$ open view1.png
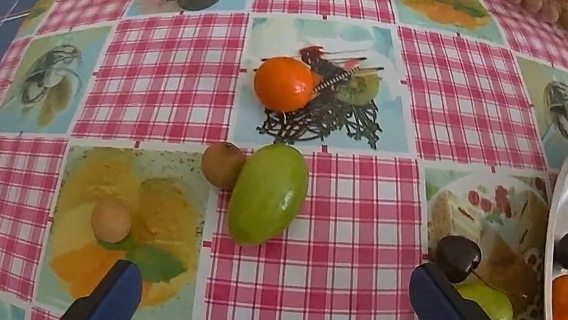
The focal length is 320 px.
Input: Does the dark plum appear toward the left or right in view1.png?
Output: right
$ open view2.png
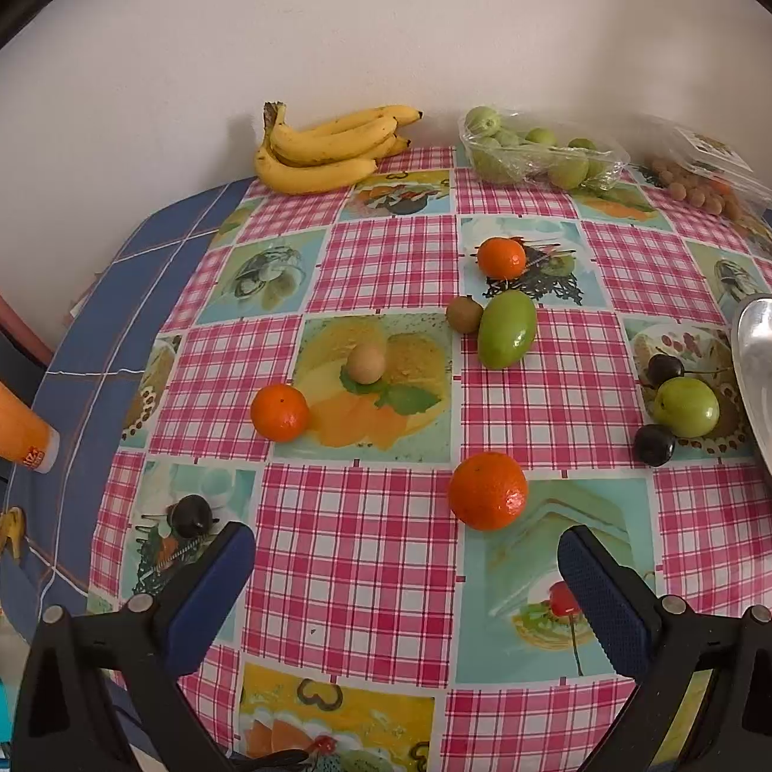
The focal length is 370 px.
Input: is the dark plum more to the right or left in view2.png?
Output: left
